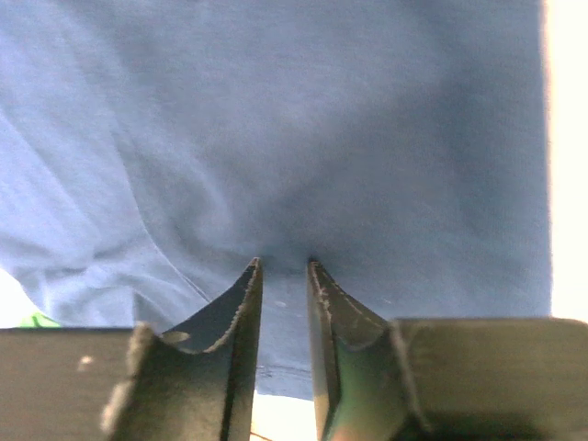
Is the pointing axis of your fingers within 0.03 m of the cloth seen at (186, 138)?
No
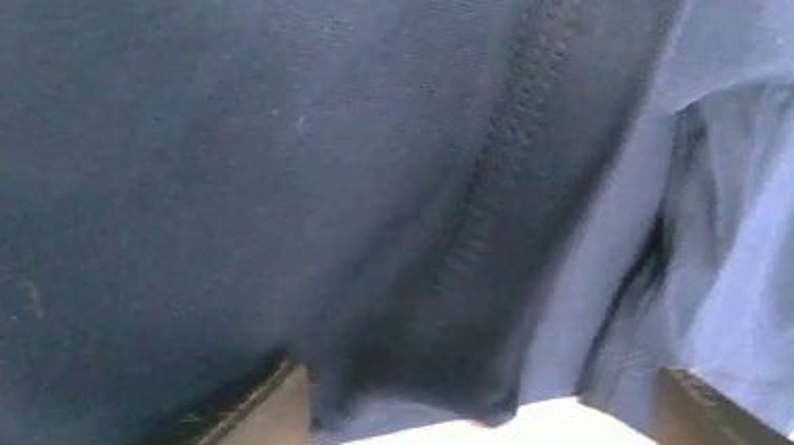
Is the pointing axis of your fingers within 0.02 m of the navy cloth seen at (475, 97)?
No
